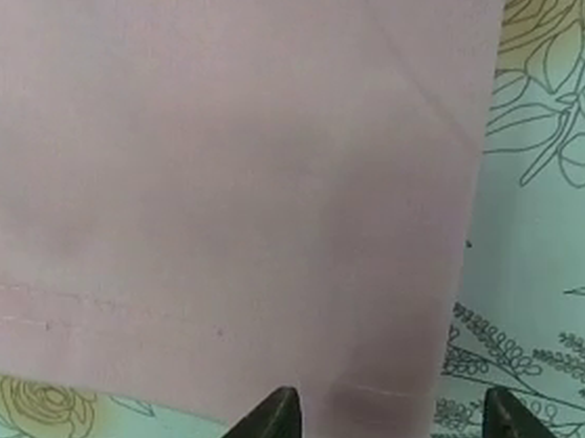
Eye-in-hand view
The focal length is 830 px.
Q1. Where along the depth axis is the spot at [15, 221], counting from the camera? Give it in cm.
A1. 17.6 centimeters.

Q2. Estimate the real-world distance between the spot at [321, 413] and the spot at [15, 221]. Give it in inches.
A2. 2.9 inches.

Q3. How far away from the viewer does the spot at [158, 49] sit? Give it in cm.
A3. 15.4 centimeters.

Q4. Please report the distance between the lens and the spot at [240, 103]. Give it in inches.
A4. 6.0 inches.

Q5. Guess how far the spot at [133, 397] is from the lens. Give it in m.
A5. 0.185 meters.

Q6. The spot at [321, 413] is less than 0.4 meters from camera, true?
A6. Yep.

